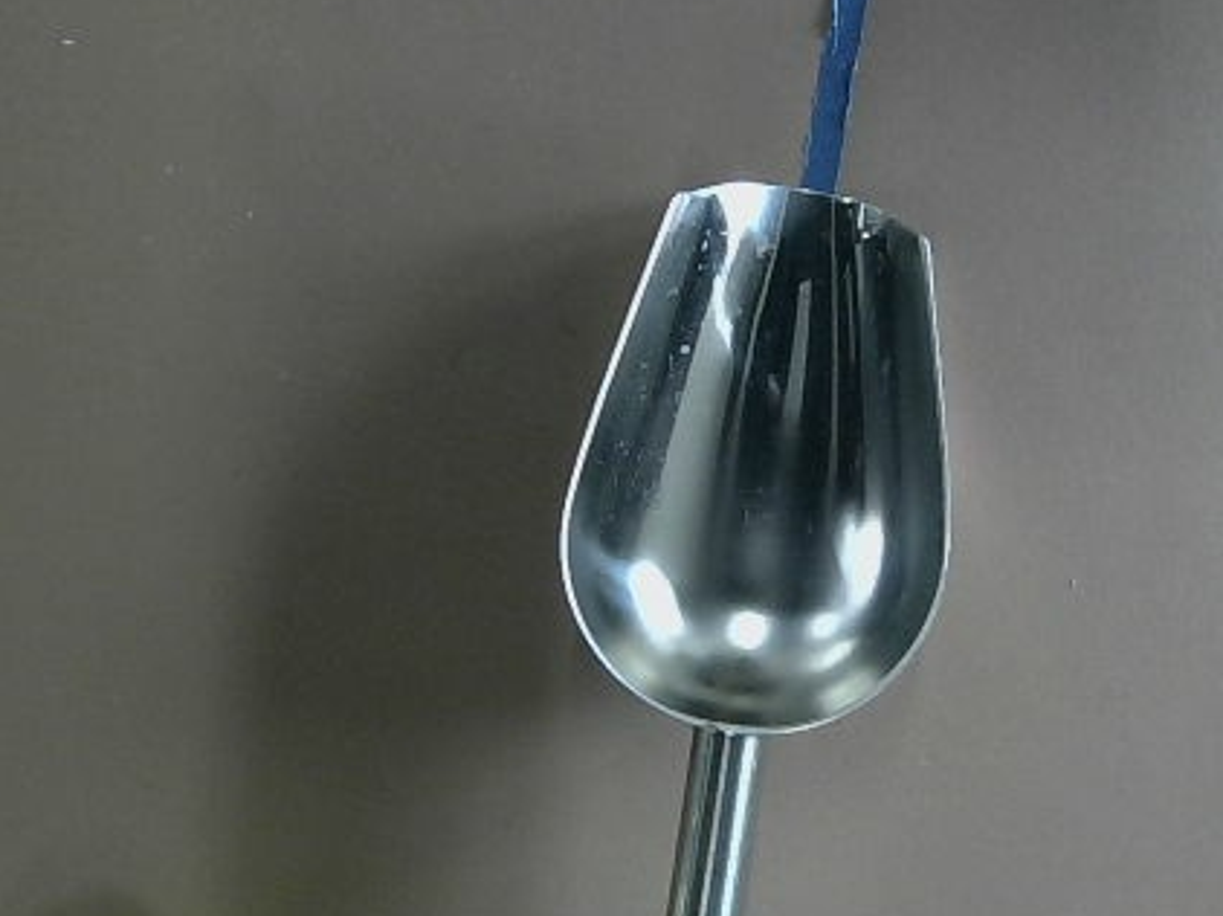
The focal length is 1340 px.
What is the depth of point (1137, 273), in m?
0.381
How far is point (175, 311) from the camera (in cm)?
38.1
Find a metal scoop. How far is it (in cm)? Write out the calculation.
Location: (757, 500)
Opposite edges: (595, 650), (911, 650)
Size in the image = 911 - 595 = 316 px
Physical size ~ 8.0 cm
Distance from the camera = focal length * physical size / size in the image = 1340 * 8.0 / 316 = 33.9 cm
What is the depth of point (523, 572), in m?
0.383
